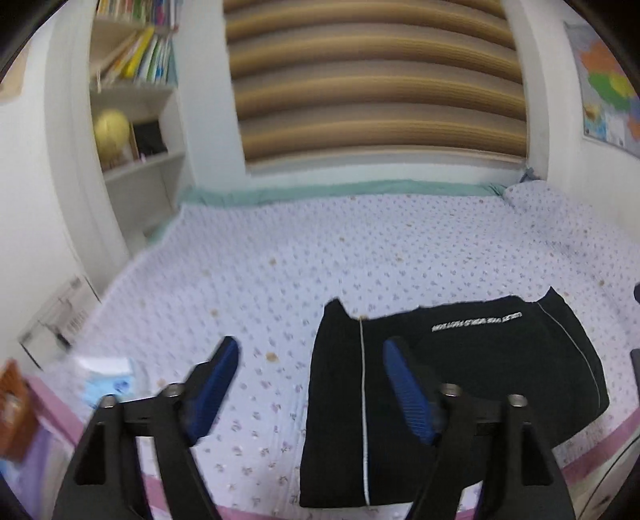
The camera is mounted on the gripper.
Pixel (x=310, y=86) is how far from the camera?
1: 32 in
2: 129 in
3: 64 in
=> 1
Which lies at a shorter distance from the camera: pixel (x=269, y=118) or pixel (x=296, y=179)?
1: pixel (x=296, y=179)
2: pixel (x=269, y=118)
=> 2
Pixel (x=150, y=261) vs pixel (x=214, y=143), which is nearer the lens?
1: pixel (x=150, y=261)
2: pixel (x=214, y=143)
=> 1
Can you tell how far pixel (x=479, y=217) is from the camera?
1: 52 in
2: 30 in
=> 2
